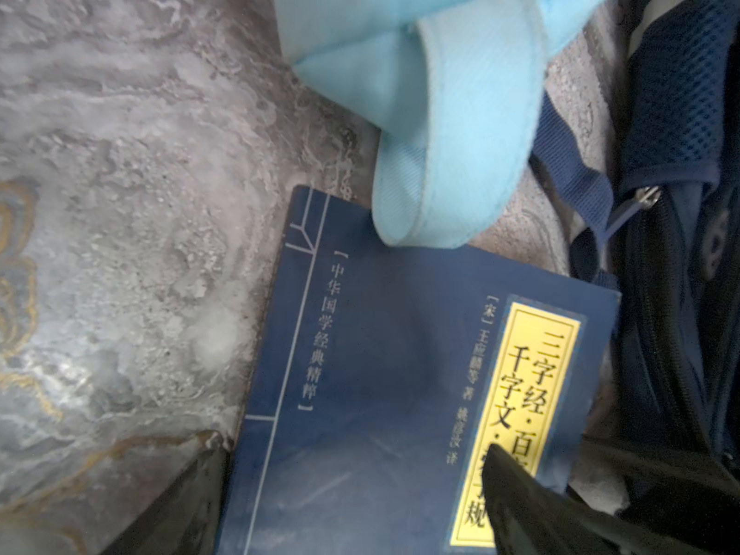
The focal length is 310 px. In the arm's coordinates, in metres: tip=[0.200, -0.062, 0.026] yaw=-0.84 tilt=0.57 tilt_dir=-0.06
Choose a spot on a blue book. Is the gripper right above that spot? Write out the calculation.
Blue book: at (427, 353)
Going straight down, the gripper lands at: (341, 452)
Error right in the picture ≈ 0.031 m
Error up in the picture ≈ 0.027 m
Picture right, in the arm's axes = (cos(yaw), sin(yaw)) = (cos(-0.84), sin(-0.84)) = (0.667, -0.745)
Picture up, in the arm's axes = (-sin(yaw), cos(yaw)) = (0.745, 0.667)
Move = error right · picture right + error up · picture up = 0.031 · (0.667, -0.745) + 0.027 · (0.745, 0.667) = (0.041, -0.005) m
Goal = tip + move = (0.200, -0.062) + (0.041, -0.005) = (0.241, -0.067) m
Distance to move = √(0.041² + (-0.005)²) = 0.041 m
Lined up (within 0.02 m)? 0.041 ≥ 0.02, so no
